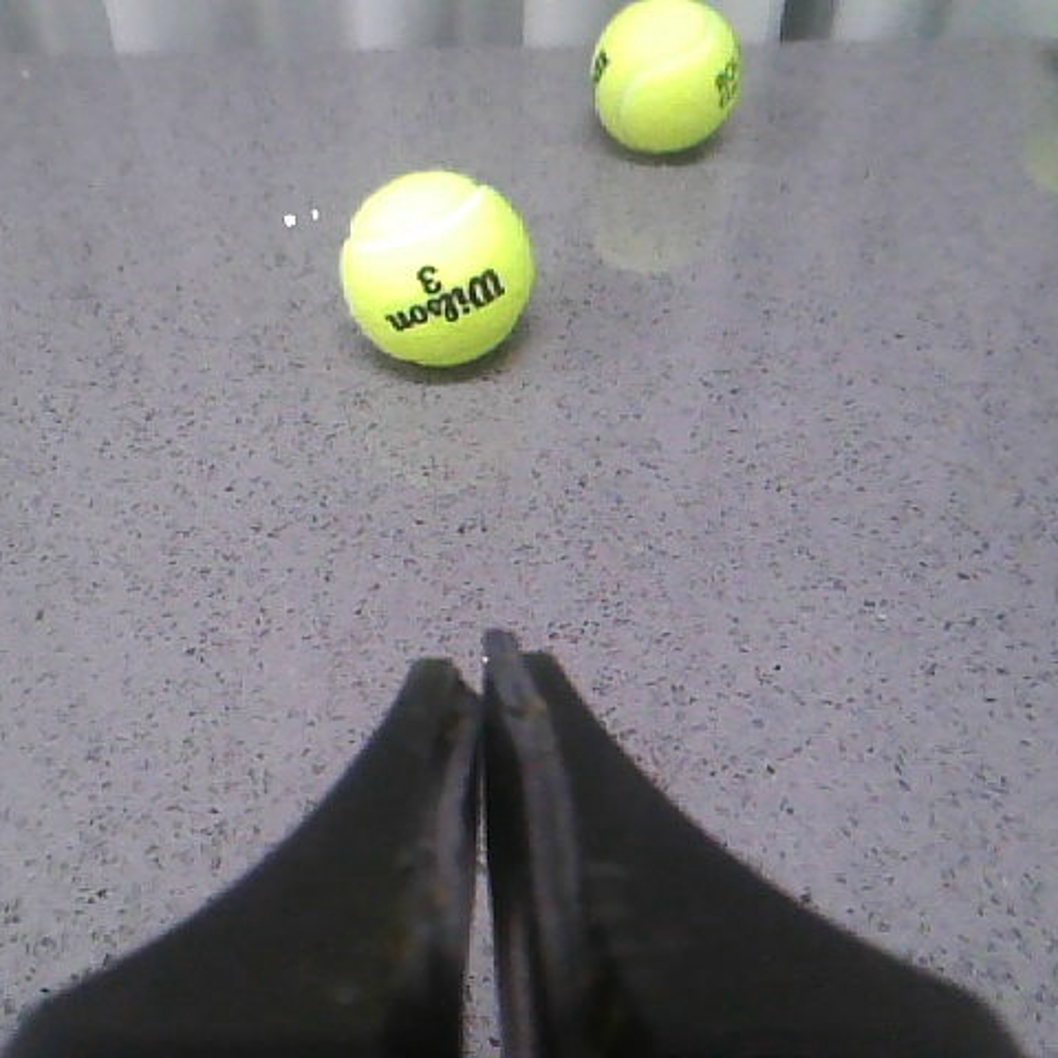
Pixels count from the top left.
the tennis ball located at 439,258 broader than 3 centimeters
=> Yes
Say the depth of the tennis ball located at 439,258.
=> 0.360 meters
